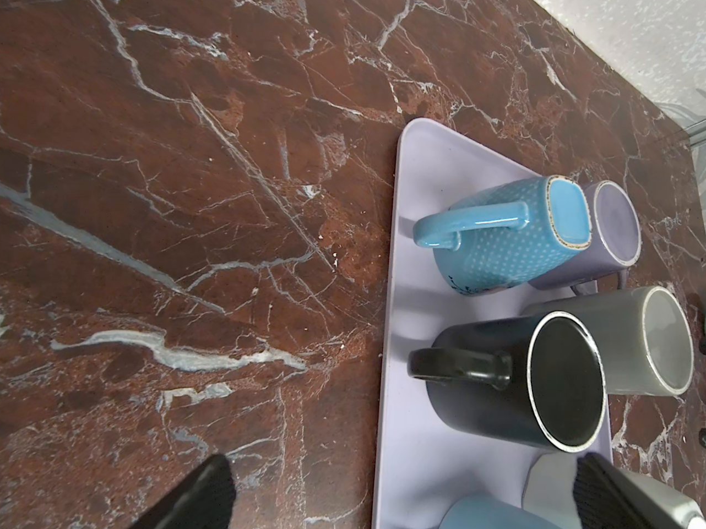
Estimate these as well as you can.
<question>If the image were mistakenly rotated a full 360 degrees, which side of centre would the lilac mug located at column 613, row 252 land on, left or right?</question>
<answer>right</answer>
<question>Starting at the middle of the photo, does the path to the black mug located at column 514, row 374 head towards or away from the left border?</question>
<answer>away from</answer>
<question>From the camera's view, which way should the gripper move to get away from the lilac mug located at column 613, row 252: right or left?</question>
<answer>left</answer>
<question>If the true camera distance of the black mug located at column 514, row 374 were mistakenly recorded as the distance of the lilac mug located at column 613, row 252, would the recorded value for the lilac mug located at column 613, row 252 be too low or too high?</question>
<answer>too low</answer>
